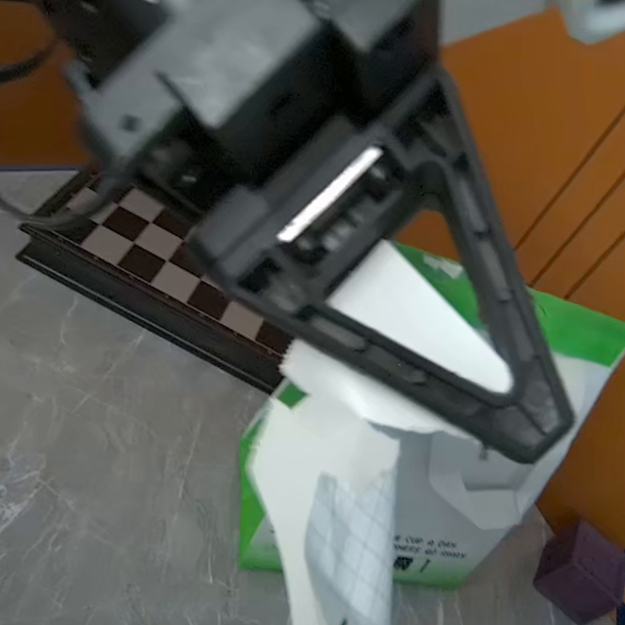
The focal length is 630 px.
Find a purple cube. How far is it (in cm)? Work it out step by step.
Pixel: (582, 572)
Edge pixels: (556, 605), (610, 542)
Apparent size = sqrt((610 - 556)**2 + (605 - 542)**2) = 83 px
True size ~ 7.4 cm
Distance = focal length * true size / apparent size = 630 * 7.4 / 83 = 56.2 cm
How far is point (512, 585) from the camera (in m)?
0.59
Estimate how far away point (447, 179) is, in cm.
13.3
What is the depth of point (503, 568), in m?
0.60
